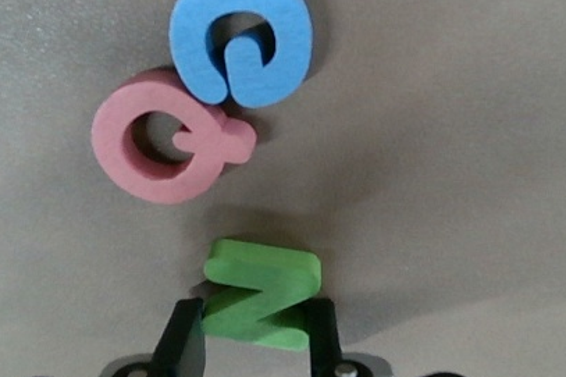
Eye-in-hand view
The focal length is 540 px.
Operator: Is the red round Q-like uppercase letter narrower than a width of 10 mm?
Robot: nope
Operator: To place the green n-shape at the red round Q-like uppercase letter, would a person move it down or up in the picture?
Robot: up
